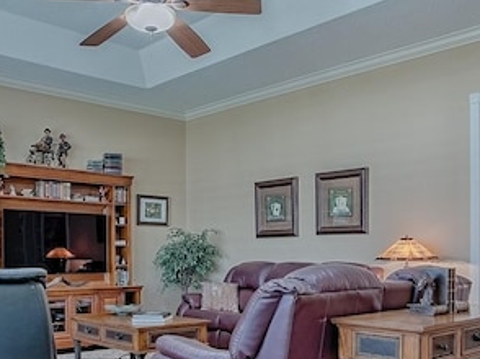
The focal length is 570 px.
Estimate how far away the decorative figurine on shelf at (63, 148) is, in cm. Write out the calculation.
Edges: (65, 134), (60, 167)
Actual span ~ 38.5 cm
Apparent span = sqrt((65 - 60)**2 + (167 - 134)**2) = 33 px
Depth = focal length * actual span / apparent span = 570 * 38.5 / 33 = 665.0 cm
